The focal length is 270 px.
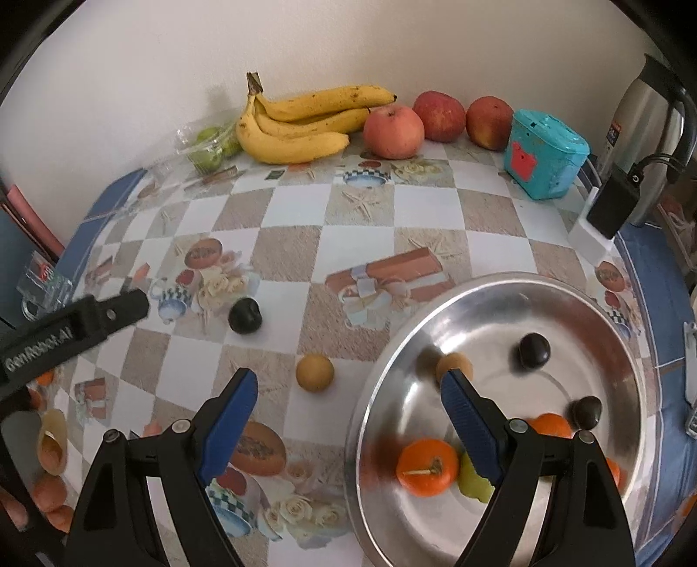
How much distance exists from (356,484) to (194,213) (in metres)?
0.343

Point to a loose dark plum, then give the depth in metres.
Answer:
[245, 316], 0.192 metres

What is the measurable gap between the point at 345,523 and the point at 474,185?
332 millimetres

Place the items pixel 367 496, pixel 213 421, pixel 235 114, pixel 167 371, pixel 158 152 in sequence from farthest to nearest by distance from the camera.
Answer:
1. pixel 158 152
2. pixel 235 114
3. pixel 167 371
4. pixel 367 496
5. pixel 213 421

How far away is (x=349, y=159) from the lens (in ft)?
0.985

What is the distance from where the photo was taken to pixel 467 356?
0.567 feet

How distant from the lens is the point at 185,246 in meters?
0.269

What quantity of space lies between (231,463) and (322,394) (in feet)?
0.295

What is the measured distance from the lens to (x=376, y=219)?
24.3 cm

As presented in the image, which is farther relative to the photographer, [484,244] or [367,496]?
[484,244]

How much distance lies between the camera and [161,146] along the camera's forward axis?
415mm

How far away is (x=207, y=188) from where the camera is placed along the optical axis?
0.315 metres

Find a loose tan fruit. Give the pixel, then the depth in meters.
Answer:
[315,373], 0.164 meters

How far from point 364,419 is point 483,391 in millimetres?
89

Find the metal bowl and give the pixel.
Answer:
(610, 332)

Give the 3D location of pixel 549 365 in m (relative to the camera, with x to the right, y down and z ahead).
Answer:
(0.156, 0.050, 0.159)

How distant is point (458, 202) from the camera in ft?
0.791

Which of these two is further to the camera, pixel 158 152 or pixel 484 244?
pixel 158 152

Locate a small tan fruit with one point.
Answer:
(455,364)

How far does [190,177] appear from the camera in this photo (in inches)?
13.94

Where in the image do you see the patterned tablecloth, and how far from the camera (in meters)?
(370, 210), 0.249 meters

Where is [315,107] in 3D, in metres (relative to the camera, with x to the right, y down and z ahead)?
(-0.043, -0.258, 0.291)
